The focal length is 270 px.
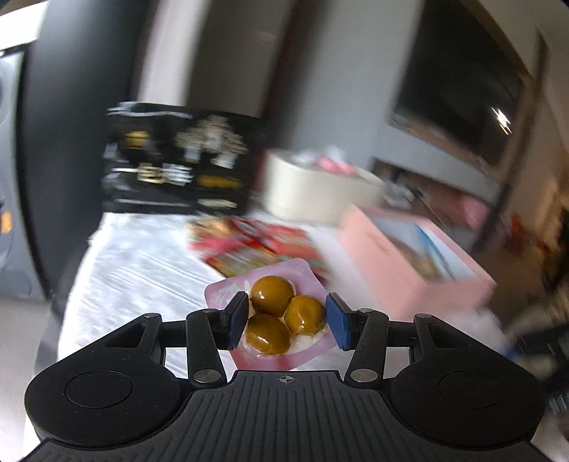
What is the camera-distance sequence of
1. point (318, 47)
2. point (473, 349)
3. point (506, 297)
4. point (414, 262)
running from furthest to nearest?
point (506, 297) > point (318, 47) > point (414, 262) > point (473, 349)

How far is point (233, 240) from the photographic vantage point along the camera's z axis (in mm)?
337

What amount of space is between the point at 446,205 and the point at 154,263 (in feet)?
8.086

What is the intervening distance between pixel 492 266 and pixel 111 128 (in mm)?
2960

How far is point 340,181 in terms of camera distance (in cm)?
43.8

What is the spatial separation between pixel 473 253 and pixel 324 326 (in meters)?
2.760

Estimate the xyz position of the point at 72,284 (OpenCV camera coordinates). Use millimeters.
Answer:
(-709, 168, 661)

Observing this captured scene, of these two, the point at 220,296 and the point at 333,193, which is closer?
the point at 220,296

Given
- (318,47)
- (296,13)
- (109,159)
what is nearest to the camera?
(109,159)

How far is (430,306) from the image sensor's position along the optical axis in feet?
0.945

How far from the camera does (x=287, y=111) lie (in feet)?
3.775

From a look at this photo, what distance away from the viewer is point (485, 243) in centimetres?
234.9

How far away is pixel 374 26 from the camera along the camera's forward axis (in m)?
0.905

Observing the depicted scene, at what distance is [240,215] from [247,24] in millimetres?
732

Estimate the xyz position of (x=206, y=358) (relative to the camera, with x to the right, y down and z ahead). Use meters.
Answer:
(-0.023, 0.036, 0.068)

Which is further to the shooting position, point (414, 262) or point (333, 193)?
point (333, 193)

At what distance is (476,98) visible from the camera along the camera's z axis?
140.2cm

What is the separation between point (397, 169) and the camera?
1.780 metres

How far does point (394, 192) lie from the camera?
1.840 m

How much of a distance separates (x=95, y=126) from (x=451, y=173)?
197.1 cm

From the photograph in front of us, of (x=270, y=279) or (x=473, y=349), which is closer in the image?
(x=473, y=349)

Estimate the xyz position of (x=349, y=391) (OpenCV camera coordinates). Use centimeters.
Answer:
(1.5, 3.8, 5.5)

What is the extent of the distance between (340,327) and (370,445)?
7.3 centimetres
